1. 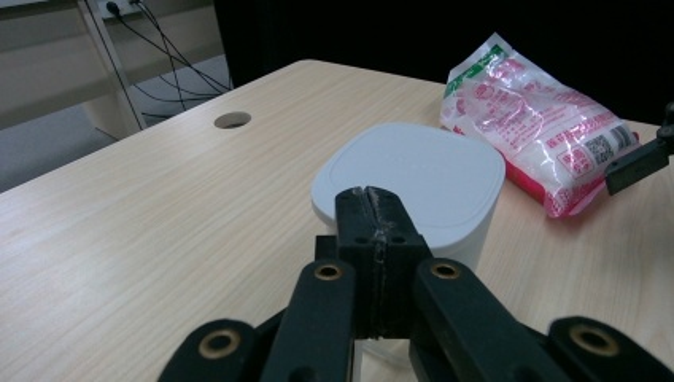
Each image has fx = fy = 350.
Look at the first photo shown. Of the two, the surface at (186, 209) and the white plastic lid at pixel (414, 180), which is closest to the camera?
the white plastic lid at pixel (414, 180)
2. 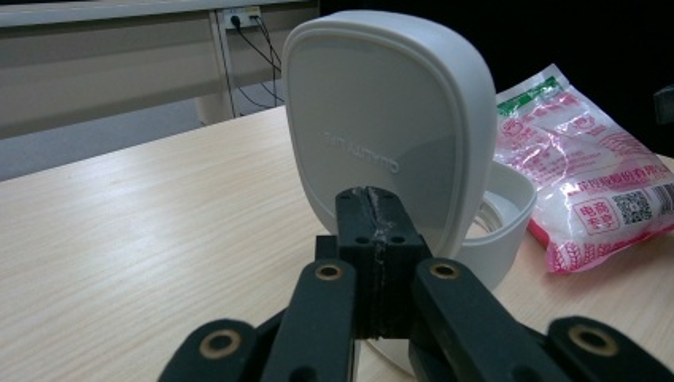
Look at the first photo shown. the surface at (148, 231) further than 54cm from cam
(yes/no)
no
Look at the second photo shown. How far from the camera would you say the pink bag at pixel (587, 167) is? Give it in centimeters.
~26.3cm
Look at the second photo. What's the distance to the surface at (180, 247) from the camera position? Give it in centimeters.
~28.1cm
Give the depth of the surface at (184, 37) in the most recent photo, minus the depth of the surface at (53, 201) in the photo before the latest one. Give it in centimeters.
120.0cm
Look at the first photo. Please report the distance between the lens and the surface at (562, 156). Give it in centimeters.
~28.7cm
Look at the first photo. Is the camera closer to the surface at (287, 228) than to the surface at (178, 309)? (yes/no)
no
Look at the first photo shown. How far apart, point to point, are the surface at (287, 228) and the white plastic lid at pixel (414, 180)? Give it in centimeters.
~17.4cm
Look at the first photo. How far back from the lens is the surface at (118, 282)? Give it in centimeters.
~25.6cm
